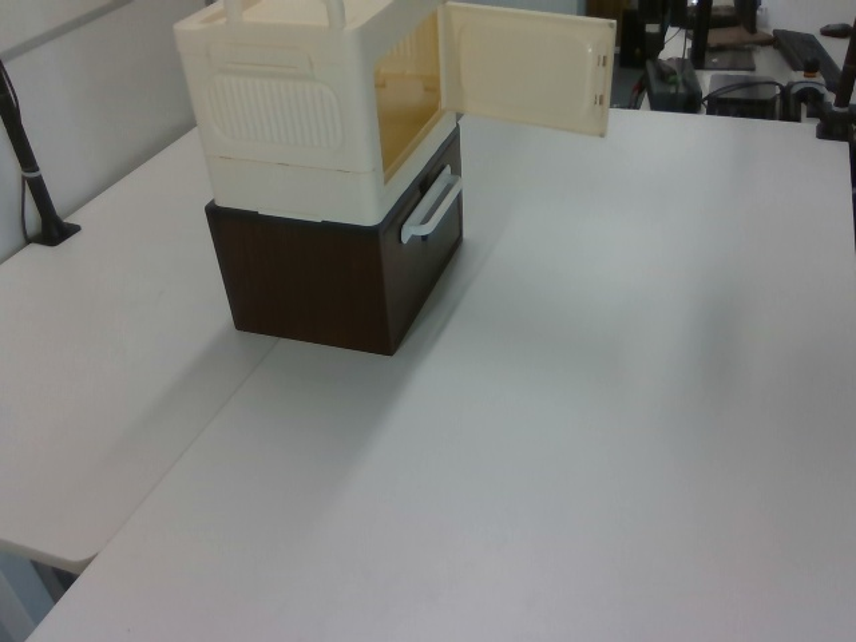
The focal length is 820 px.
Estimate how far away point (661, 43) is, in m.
1.040
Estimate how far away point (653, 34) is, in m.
1.032
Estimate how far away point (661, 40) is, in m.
1.038
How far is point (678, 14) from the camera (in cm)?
110.0
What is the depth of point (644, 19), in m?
1.009
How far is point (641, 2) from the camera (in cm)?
100.0
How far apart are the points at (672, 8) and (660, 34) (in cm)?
9.4
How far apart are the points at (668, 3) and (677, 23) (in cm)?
10.1
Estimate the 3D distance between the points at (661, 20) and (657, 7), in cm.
2.7
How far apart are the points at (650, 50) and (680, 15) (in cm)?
9.4
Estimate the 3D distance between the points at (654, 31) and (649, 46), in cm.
2.0
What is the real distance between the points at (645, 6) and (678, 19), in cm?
11.7
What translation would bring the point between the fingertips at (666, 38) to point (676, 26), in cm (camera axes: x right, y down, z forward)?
2.1, -2.6, 2.8
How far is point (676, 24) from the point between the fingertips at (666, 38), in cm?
4.4
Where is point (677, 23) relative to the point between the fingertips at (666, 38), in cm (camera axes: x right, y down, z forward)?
2.2, -2.9, 2.5
